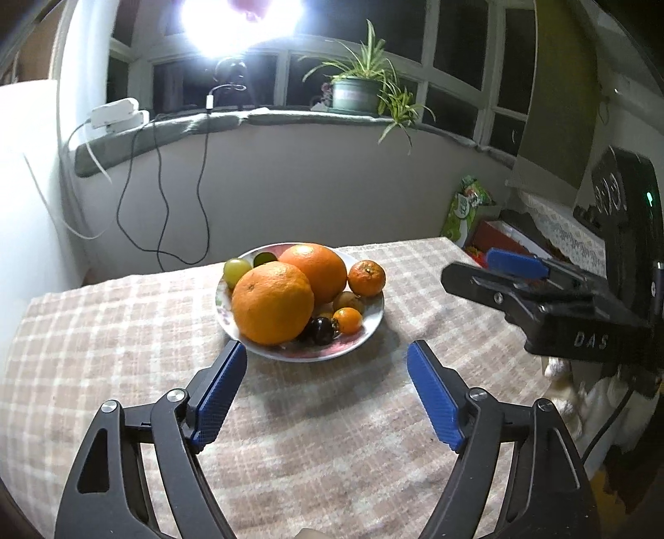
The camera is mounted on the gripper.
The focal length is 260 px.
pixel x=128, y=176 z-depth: 393 millimetres
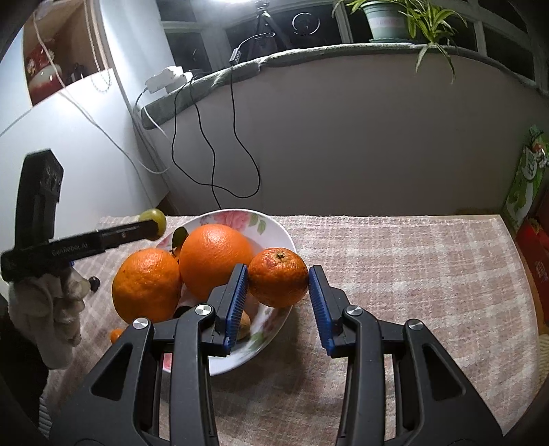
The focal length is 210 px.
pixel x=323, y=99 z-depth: 389 millimetres
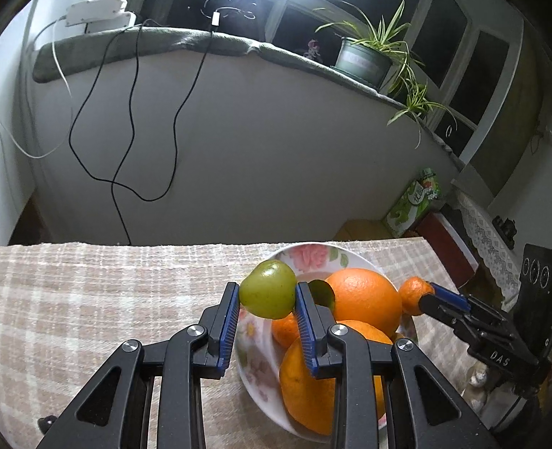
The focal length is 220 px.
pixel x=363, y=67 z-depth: 416 millimetres
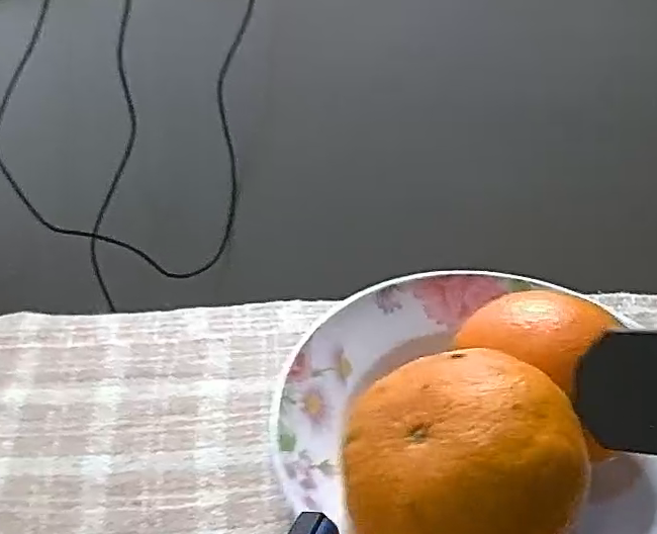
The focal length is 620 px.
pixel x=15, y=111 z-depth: 486 millimetres
